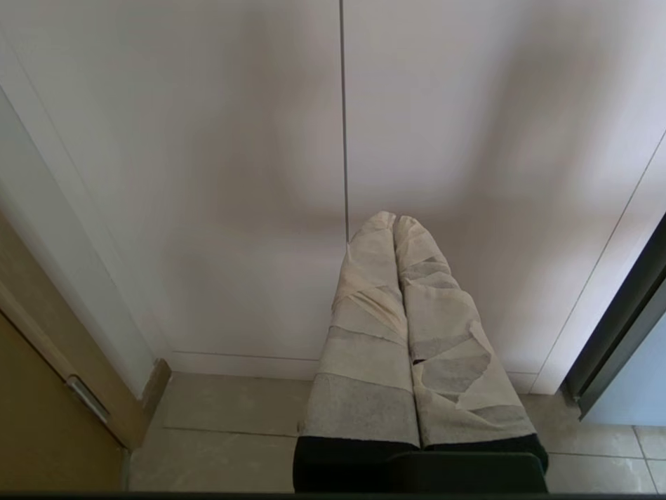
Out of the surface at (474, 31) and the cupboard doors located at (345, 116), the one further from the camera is the cupboard doors located at (345, 116).
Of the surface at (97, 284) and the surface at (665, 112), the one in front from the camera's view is the surface at (665, 112).
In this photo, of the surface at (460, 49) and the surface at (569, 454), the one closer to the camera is the surface at (460, 49).
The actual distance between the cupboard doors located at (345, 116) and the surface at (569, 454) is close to 36.6 in.
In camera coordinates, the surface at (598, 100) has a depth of 24.1 in.
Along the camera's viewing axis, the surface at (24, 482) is 26.7 in out.
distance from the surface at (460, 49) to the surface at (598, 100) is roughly 8.0 in
